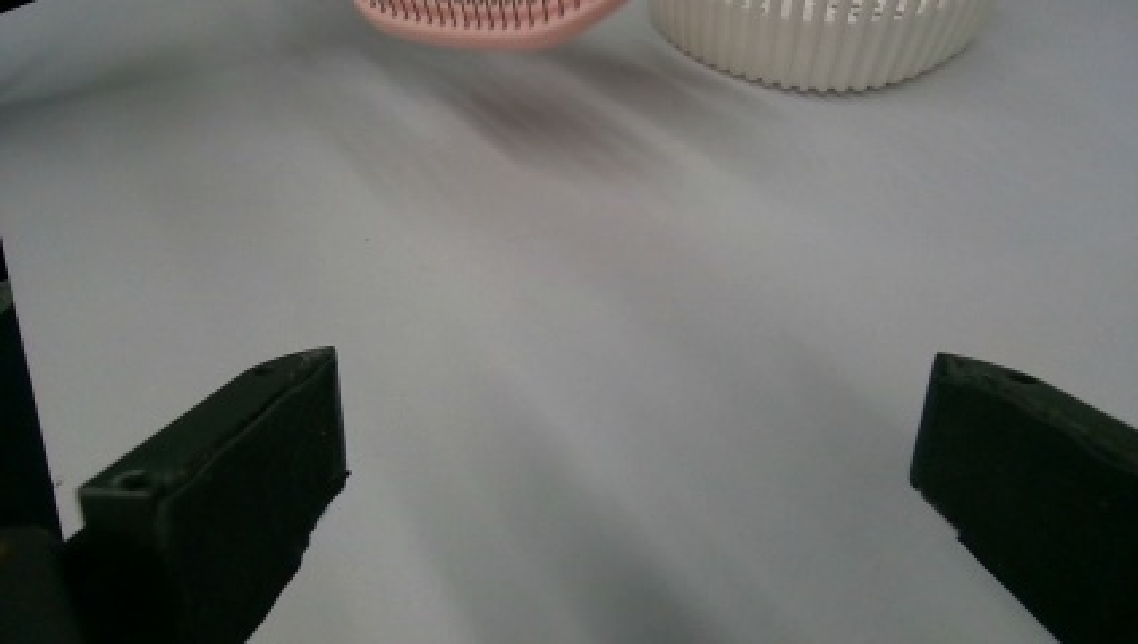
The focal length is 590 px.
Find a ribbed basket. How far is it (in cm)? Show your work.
Location: (828, 46)
Endpoints: (675, 45), (964, 45)
Apparent span = 964 − 675 = 289 px
Physical span ≈ 11.4 cm
Depth = focal length × physical span / apparent span = 590 × 11.4 / 289 = 23.3 cm
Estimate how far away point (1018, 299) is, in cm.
17.0
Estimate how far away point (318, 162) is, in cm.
25.5
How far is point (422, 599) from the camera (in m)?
0.145
